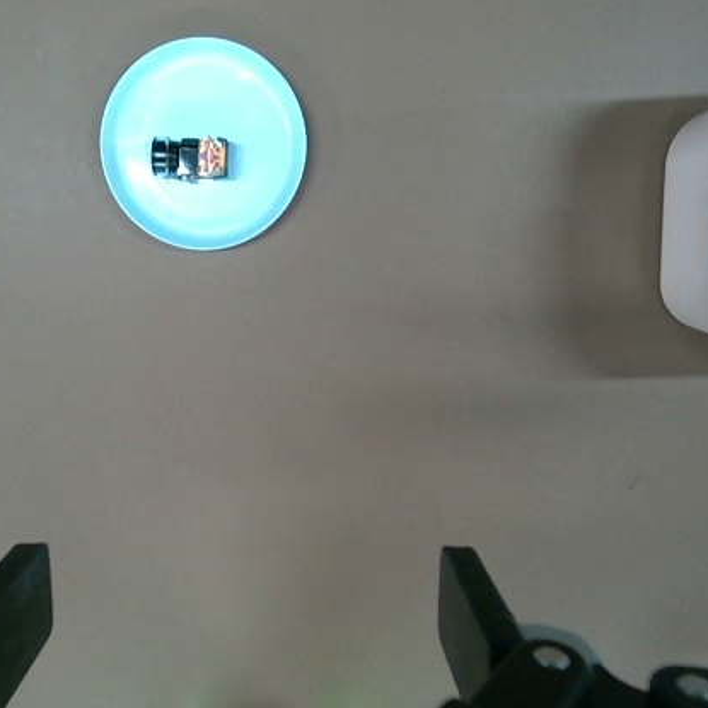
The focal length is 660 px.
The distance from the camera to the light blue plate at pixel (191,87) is 59.5cm.
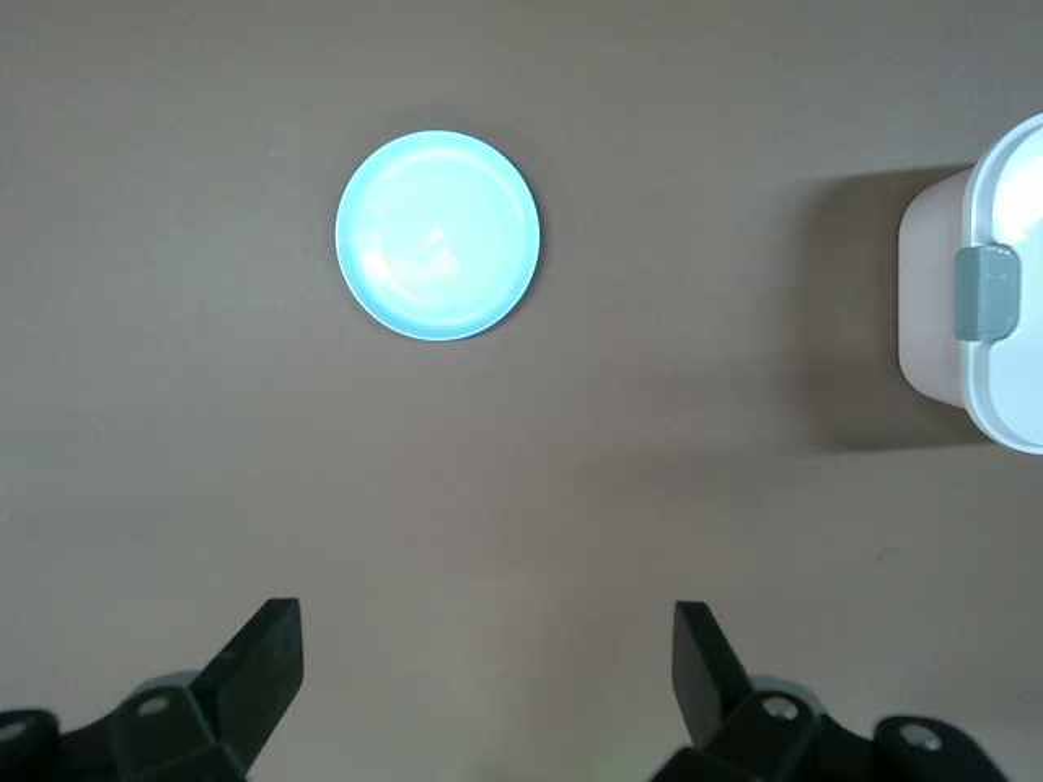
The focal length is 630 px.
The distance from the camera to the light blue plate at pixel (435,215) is 57.9cm.
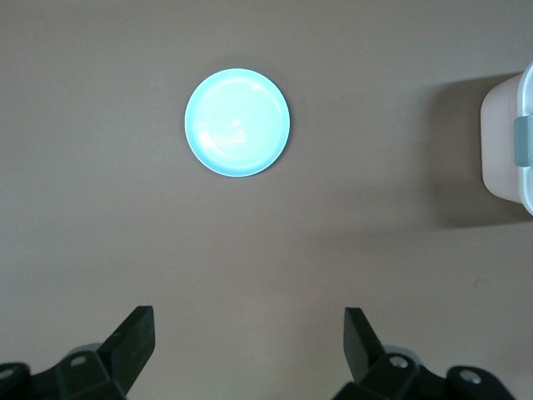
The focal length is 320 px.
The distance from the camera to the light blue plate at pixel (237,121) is 57.6cm.
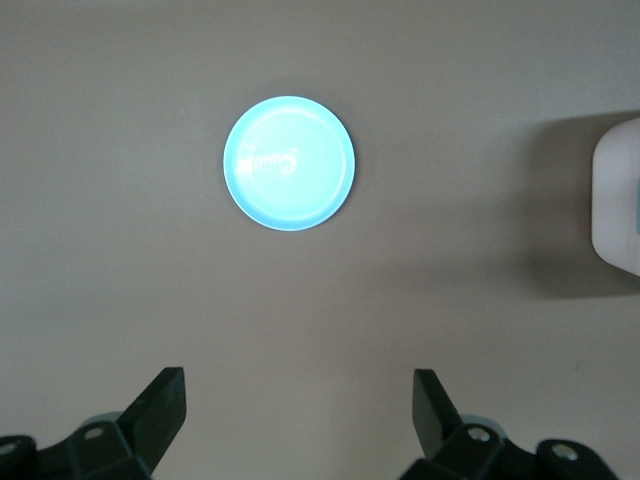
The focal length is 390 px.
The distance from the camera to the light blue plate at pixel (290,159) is 55.5cm.
